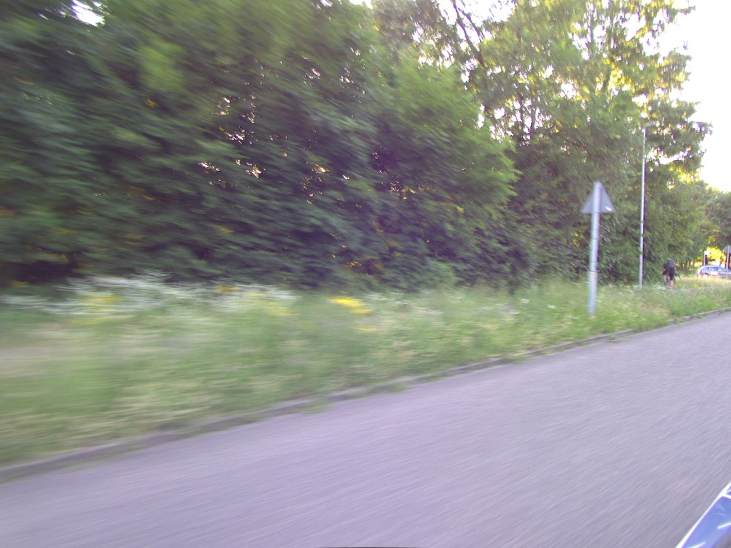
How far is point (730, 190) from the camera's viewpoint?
7233 centimetres

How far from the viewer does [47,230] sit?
8.38 meters

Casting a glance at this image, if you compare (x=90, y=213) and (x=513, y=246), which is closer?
(x=90, y=213)

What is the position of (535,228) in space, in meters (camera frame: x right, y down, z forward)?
(6.29, -1.63, 16.65)

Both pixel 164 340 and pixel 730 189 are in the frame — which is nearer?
pixel 164 340

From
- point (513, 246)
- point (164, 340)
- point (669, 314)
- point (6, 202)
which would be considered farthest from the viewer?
point (513, 246)

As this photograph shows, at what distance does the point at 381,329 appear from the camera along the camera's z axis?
6.04 metres

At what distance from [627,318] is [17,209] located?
13584 mm

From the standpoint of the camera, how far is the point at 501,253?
15888mm

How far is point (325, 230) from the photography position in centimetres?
1138

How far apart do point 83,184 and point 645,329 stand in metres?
12.7

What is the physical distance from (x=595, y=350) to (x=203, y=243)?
818 centimetres

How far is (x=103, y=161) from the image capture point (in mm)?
9143

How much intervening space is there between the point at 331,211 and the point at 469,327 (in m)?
5.16

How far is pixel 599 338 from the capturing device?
9.50 m

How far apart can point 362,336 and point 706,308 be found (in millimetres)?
13891

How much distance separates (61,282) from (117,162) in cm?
259

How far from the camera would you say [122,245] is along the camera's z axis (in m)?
9.22

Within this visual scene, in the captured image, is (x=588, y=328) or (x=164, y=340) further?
(x=588, y=328)

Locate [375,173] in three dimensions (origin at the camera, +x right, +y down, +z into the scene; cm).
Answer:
(27, -265, 1241)

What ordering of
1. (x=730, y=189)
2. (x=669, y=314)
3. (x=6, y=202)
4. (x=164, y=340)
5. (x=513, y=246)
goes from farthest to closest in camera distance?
1. (x=730, y=189)
2. (x=513, y=246)
3. (x=669, y=314)
4. (x=6, y=202)
5. (x=164, y=340)

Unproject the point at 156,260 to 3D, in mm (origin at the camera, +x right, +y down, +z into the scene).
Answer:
(-4362, -263, 9542)

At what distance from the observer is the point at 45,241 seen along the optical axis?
8.56 meters
